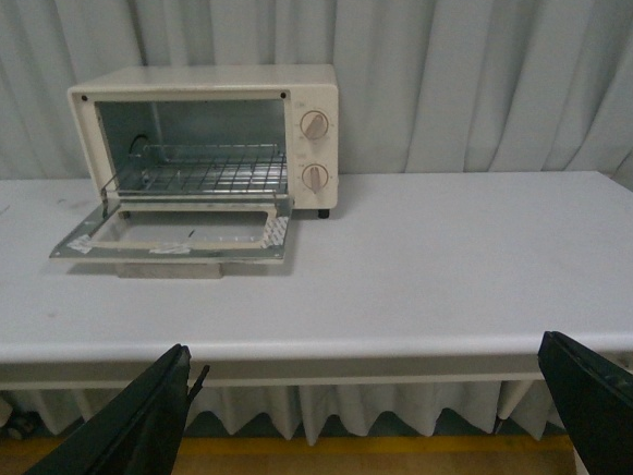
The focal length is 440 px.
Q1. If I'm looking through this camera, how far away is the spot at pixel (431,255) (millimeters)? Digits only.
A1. 601

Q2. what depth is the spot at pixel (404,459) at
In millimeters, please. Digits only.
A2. 1077

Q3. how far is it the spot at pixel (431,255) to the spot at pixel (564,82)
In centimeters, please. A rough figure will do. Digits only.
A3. 42

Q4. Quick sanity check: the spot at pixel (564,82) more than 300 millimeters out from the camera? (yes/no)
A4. Yes.

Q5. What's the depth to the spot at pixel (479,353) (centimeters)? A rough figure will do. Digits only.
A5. 46

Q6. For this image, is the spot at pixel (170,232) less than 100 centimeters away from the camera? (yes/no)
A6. Yes.

